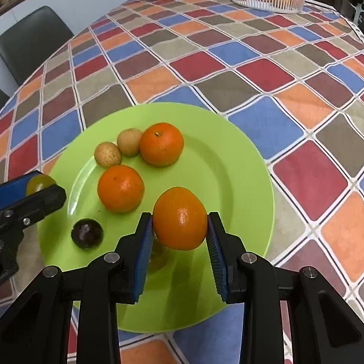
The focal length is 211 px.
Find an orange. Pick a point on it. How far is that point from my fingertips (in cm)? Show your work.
Where the fingertips would meet: at (181, 219), depth ≈ 12.9 cm
Orange: at (180, 218), depth ≈ 10.6 cm
Forward = object depth - fingertip depth = 10.6 - 12.9 = -2.3 cm
Right of the fingertips ≈ -0.1 cm
Down from the fingertips ≈ -0.7 cm
Distance = sqrt(forward^2 + right^2 + down^2) = sqrt((-2.3)^2 + (-0.1)^2 + (-0.7)^2) = 2.4 cm
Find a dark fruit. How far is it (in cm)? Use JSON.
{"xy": [87, 232], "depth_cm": 15.4}
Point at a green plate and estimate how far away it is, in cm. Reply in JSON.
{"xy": [231, 165], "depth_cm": 18.3}
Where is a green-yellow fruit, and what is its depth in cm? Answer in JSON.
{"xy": [39, 183], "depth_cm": 13.1}
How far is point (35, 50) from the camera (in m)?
0.703
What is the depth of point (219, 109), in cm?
24.2
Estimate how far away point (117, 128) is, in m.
0.225
